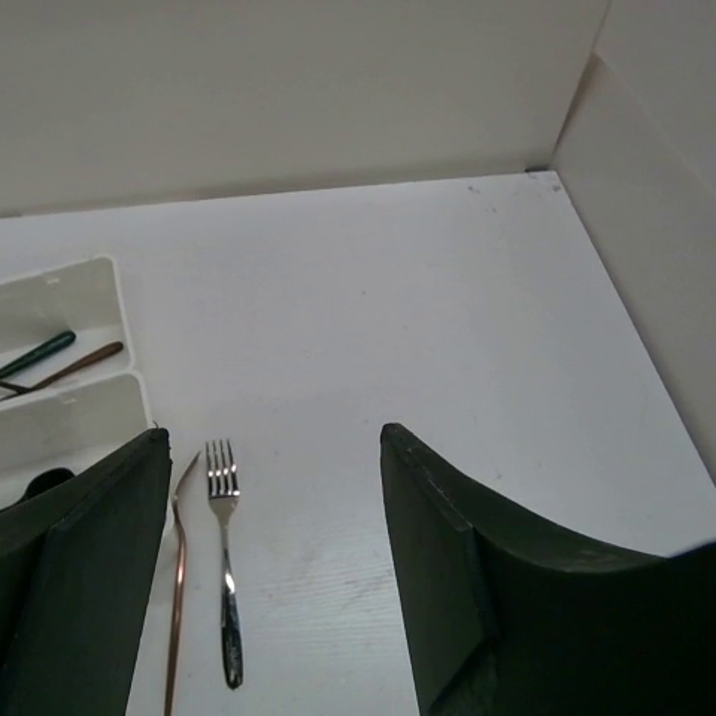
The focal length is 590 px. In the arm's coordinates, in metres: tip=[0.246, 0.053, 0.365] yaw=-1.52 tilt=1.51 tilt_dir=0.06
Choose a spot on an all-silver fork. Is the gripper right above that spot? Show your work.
All-silver fork: pixel (221, 466)
Where the gripper would land: (318, 670)
Gap right in the picture ≈ -0.080 m
Gap up in the picture ≈ 0.161 m
Picture right, in the arm's axes = (cos(yaw), sin(yaw)) = (cos(-1.52), sin(-1.52)) = (0.051, -0.999)
Picture up, in the arm's axes = (-sin(yaw), cos(yaw)) = (0.999, 0.051)
Move = gap right · picture right + gap up · picture up = -0.080 · (0.051, -0.999) + 0.161 · (0.999, 0.051) = (0.157, 0.088) m
Goal = tip + move = (0.246, 0.053) + (0.157, 0.088) = (0.403, 0.141) m
Length of the move = √(0.157² + 0.088²) = 0.180 m
Lined up (within 0.02 m)? 0.180 ≥ 0.02, so no
